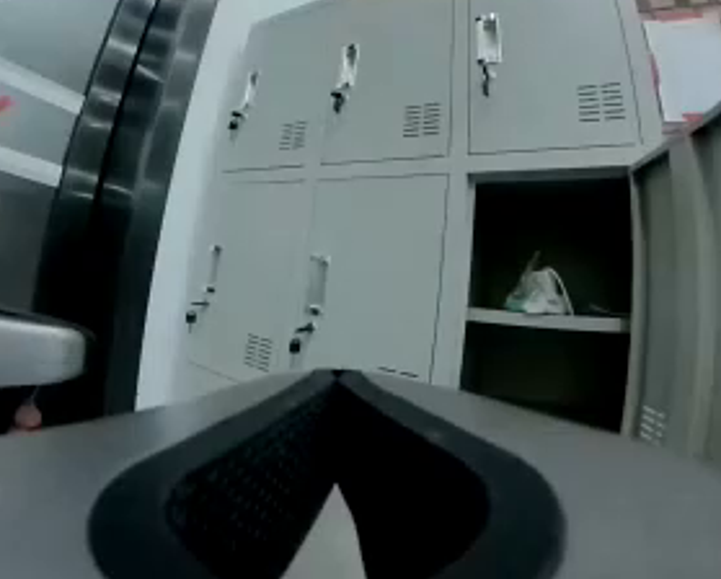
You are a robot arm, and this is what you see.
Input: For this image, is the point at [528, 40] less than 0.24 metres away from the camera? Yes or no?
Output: no
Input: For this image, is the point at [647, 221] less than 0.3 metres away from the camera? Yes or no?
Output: no
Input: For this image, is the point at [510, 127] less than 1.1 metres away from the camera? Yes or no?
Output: yes
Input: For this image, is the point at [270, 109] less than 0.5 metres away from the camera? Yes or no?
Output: no
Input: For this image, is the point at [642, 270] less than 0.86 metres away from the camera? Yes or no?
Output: yes
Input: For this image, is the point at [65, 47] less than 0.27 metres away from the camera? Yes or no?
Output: no
